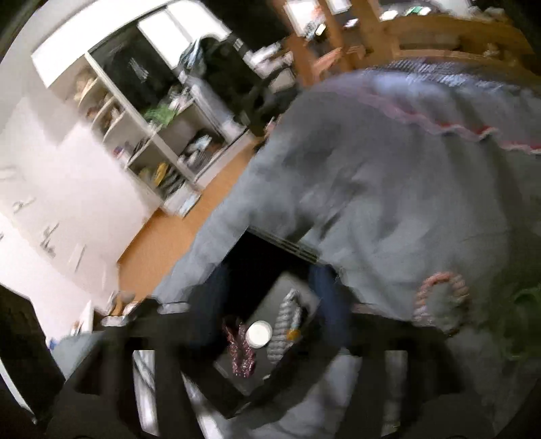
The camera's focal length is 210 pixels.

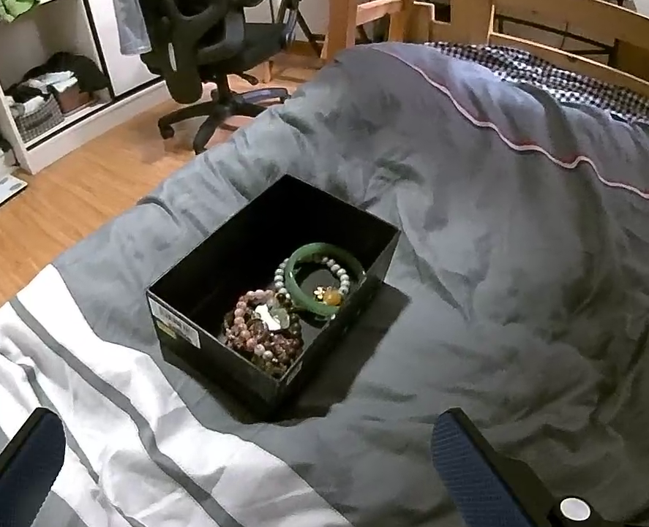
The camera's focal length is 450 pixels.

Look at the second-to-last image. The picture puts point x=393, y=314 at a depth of 16.6 centimeters.
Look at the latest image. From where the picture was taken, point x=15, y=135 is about 163.9 centimeters away.
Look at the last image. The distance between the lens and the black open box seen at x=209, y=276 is 35.8 centimeters.
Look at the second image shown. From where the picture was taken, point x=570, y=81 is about 80.3 centimeters away.
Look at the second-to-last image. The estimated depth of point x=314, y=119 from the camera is 26.5 centimeters.
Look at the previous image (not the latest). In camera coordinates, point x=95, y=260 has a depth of 176.1 centimeters.
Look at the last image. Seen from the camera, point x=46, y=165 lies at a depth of 181.0 centimeters.
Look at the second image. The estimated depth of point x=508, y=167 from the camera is 51.1 centimeters.
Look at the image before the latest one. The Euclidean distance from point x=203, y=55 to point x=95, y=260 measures 235.6 centimeters.
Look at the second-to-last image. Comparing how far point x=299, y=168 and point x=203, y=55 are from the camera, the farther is point x=203, y=55.
